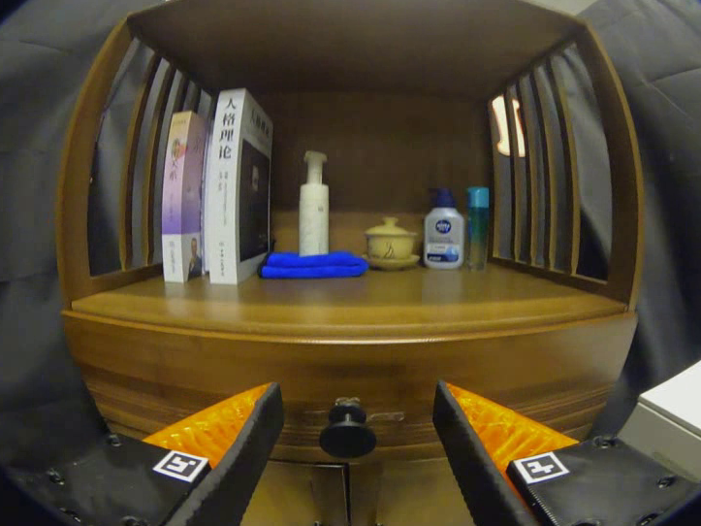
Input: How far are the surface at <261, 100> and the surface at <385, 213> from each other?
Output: around 34.5 centimetres
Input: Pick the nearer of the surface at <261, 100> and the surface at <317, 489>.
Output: the surface at <317, 489>
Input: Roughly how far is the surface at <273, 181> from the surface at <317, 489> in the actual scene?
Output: around 52.2 centimetres
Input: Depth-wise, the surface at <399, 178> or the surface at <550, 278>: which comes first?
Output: the surface at <550, 278>
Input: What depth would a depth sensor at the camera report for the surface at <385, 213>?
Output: around 54.6 centimetres
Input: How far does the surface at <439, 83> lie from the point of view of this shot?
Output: around 45.0 centimetres
